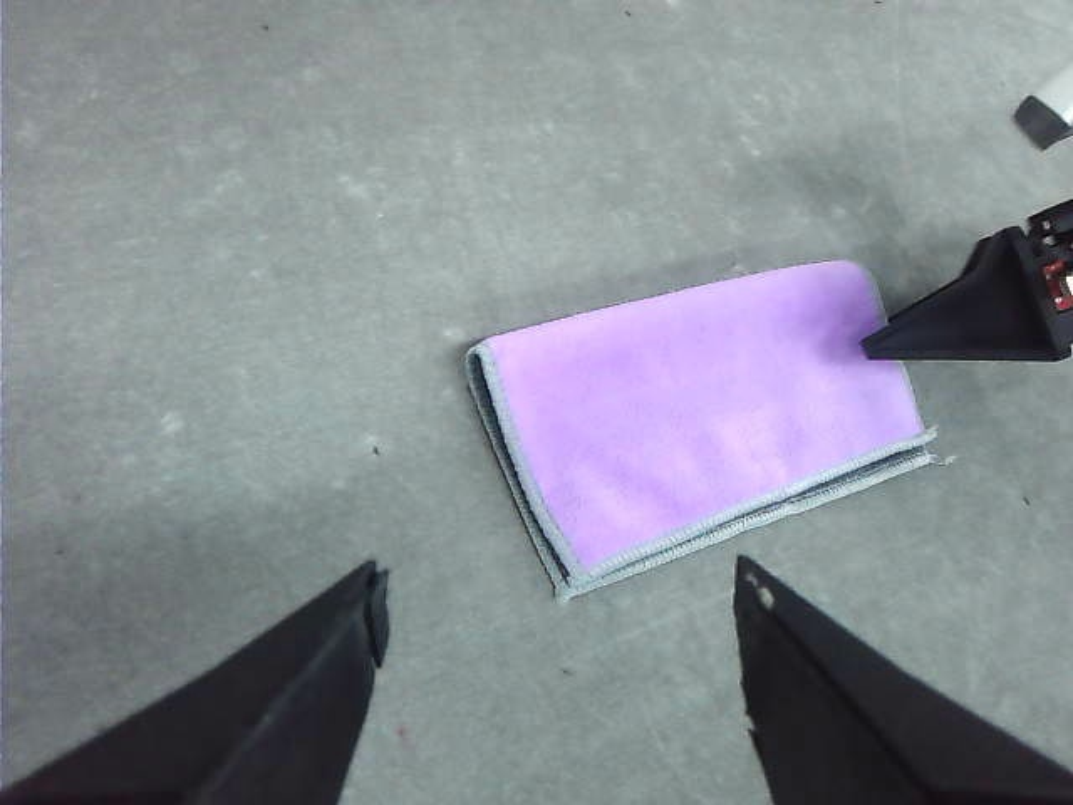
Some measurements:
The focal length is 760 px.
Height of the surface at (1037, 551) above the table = 0.0 centimeters
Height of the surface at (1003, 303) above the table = 8.7 centimeters
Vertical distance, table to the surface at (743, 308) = 1.5 centimeters
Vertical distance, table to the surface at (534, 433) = 1.6 centimeters
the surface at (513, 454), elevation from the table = 1.5 centimeters
